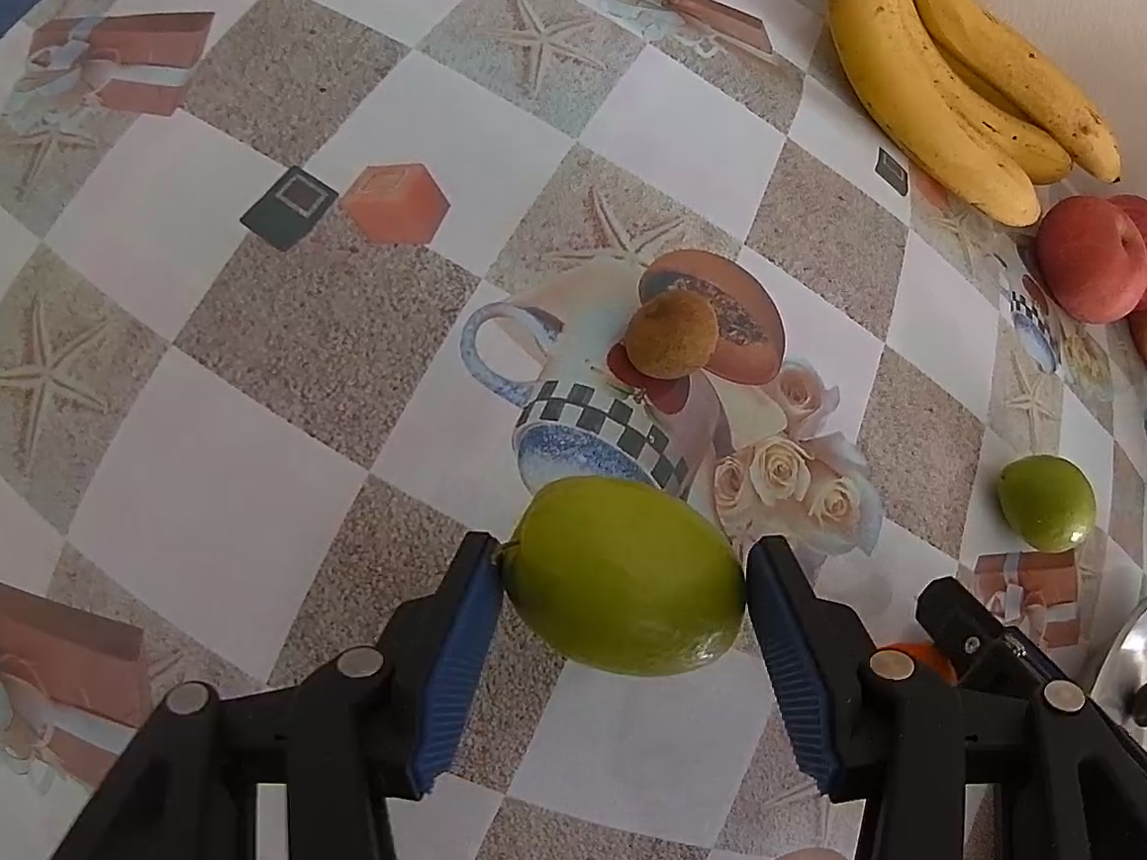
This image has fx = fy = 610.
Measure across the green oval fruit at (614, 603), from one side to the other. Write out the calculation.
Actual size ~ 3.6 cm
Edge pixels: (585, 663), (669, 494)
Size in pixels = sqrt((669 - 585)**2 + (663 - 494)**2) = 189 px
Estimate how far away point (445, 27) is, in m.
0.180
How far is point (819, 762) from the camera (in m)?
0.067
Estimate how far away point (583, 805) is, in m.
0.133
